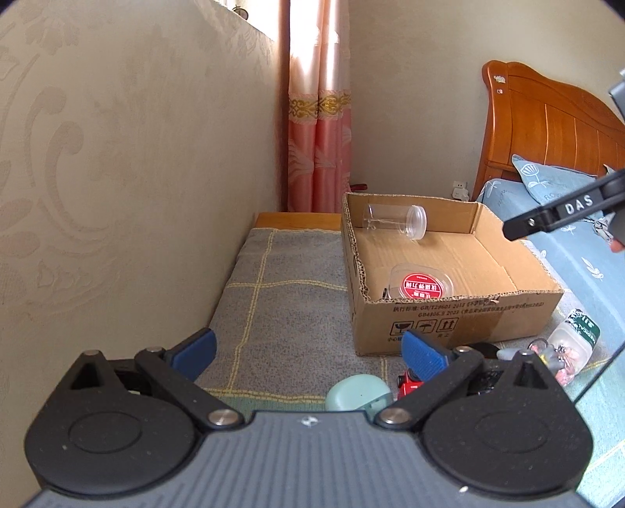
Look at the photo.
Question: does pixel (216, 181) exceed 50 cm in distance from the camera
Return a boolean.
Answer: False

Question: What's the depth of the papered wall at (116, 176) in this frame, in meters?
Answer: 0.150 m.

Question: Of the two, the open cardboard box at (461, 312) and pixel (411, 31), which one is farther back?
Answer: Pixel (411, 31).

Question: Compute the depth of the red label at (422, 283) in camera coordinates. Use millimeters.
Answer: 292 mm.

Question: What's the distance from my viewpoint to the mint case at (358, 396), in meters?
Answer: 0.225 m.

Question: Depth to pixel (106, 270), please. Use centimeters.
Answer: 14.7 cm.

